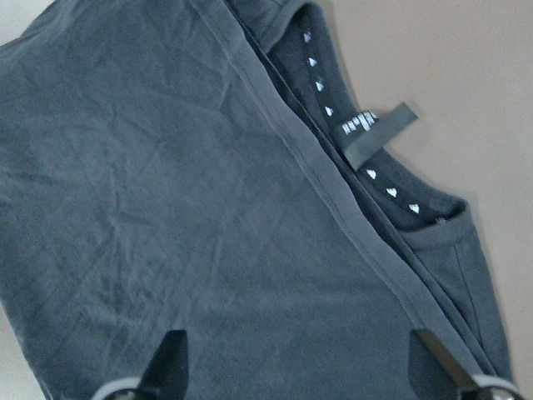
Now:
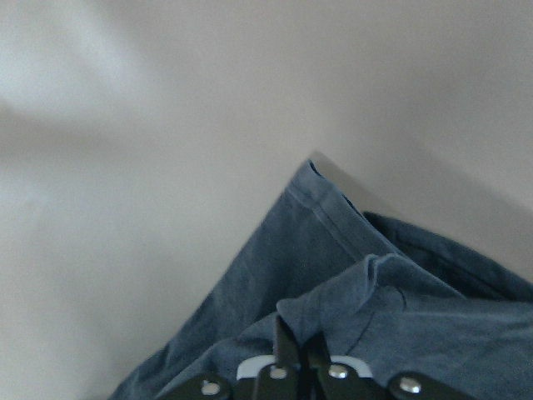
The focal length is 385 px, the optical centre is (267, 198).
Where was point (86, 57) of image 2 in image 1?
out of view
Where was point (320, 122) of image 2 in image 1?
out of view
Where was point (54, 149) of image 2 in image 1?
out of view
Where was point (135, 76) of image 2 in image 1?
out of view
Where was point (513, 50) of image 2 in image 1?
out of view
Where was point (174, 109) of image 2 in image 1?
out of view
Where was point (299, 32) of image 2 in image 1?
out of view
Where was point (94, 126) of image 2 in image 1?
out of view
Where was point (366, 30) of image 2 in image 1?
out of view
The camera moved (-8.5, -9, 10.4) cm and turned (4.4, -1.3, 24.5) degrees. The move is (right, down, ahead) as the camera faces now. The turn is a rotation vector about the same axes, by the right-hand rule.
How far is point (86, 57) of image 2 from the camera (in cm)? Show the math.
Same point in image 1: out of view, so can't triangulate
Estimated depth: about 31.0 cm
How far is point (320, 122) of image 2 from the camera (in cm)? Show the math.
Same point in image 1: out of view, so can't triangulate
Estimated depth: about 22.4 cm
